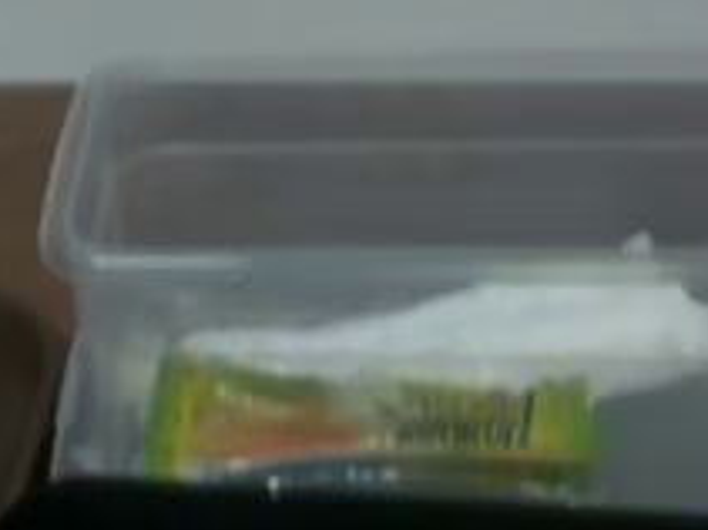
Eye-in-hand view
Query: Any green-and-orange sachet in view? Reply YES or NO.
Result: YES
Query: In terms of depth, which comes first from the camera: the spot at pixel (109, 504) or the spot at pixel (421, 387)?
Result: the spot at pixel (109, 504)
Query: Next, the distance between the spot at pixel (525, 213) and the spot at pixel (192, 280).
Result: 17.4 centimeters
